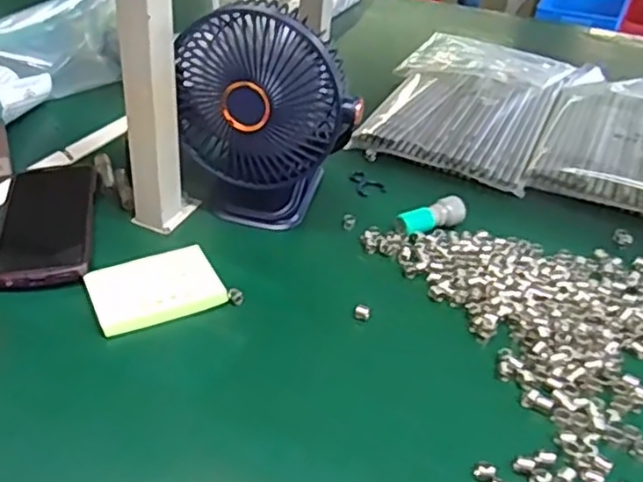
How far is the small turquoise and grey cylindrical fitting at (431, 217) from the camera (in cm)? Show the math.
Edge pixels: (402, 228), (465, 204)
Actual size ~ 5.9 cm
Size in pixels = sqrt((465 - 402)**2 + (228 - 204)**2) = 67 px
Focal length ~ 670 px
Distance from the camera = focal length * actual size / size in pixels = 670 * 5.9 / 67 = 59.0 cm
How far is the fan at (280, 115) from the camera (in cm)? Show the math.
Edge pixels: (268, 0), (269, 230)
Actual size ~ 19.2 cm
Size in pixels = sqrt((269 - 268)**2 + (230 - 0)**2) = 230 px
Distance from the camera = focal length * actual size / size in pixels = 670 * 19.2 / 230 = 55.9 cm
